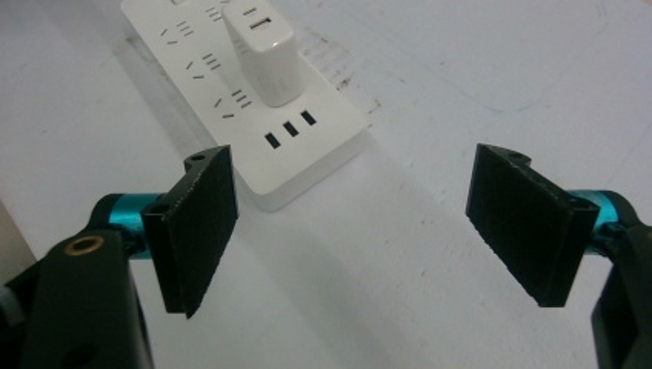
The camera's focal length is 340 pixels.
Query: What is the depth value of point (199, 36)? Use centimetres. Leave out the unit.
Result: 25.0
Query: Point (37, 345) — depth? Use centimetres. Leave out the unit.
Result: 4.6
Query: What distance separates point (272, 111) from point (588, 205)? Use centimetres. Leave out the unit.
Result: 18.1
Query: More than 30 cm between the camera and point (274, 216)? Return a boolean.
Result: False
